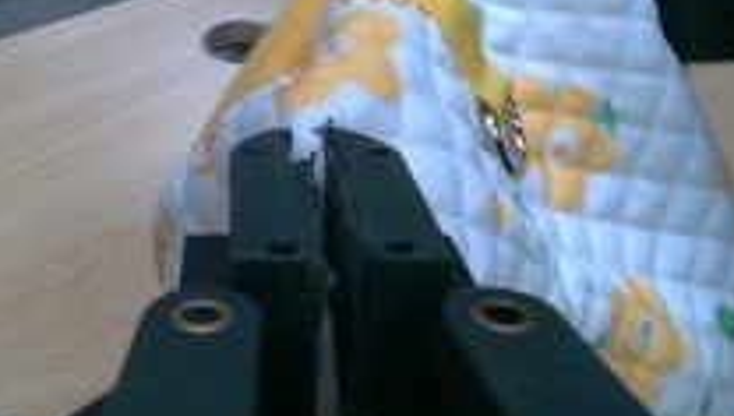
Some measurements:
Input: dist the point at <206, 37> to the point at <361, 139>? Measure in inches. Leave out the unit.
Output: 15.4
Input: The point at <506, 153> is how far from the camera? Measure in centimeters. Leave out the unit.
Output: 16.0
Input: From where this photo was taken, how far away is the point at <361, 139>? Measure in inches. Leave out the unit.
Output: 4.0
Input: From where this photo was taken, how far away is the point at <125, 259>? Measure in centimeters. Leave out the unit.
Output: 33.5
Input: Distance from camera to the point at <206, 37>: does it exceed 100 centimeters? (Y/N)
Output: N
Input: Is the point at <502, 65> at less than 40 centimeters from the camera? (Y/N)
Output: Y
